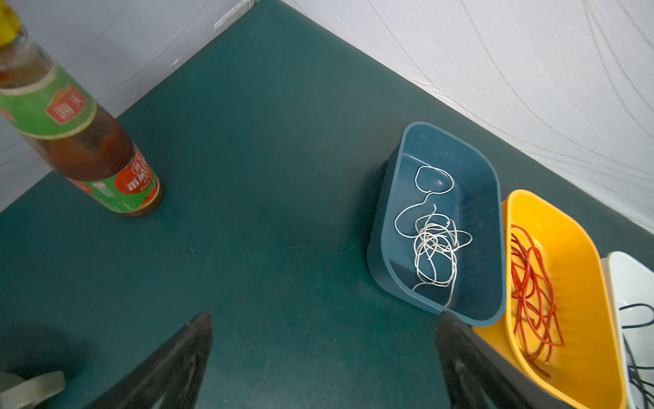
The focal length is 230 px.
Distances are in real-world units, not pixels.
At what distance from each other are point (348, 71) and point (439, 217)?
302 millimetres

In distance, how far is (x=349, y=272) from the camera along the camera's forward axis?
0.942 feet

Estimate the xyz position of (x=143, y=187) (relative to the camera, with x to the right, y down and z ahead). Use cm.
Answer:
(-17.3, -0.9, 21.9)

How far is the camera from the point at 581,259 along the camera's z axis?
344 millimetres

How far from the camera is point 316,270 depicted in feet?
0.909

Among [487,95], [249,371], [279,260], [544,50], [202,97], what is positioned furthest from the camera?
[487,95]

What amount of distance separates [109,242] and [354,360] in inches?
10.96

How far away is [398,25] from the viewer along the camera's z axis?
417mm

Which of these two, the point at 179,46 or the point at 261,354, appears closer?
the point at 261,354

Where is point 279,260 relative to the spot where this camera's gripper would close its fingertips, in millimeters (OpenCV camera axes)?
(-53, 18, 175)

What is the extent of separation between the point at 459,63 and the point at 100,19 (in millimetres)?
530

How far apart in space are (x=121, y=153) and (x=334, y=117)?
0.286 m

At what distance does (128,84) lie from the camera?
29.2 cm

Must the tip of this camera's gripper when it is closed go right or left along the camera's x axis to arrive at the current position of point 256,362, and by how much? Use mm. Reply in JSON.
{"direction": "left", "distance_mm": 67}

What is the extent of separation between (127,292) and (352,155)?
0.311 metres

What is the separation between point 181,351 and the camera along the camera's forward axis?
7.6cm

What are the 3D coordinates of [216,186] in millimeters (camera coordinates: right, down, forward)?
(-133, -14, 284)

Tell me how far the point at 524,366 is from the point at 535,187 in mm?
372

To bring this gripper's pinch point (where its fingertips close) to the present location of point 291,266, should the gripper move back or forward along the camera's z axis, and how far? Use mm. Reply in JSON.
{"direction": "forward", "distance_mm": 176}

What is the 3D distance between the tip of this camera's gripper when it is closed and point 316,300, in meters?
0.180

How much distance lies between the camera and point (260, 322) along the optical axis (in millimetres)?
240

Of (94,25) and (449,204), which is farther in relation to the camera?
(449,204)

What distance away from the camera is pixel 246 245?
26.6 cm

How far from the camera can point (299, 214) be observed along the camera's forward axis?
0.299 m

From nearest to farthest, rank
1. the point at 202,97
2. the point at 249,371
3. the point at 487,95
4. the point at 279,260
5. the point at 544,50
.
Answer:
the point at 249,371
the point at 279,260
the point at 202,97
the point at 544,50
the point at 487,95

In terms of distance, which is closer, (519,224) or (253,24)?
(519,224)

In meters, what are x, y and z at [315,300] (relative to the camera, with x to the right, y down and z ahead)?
(-0.009, 0.111, 0.264)
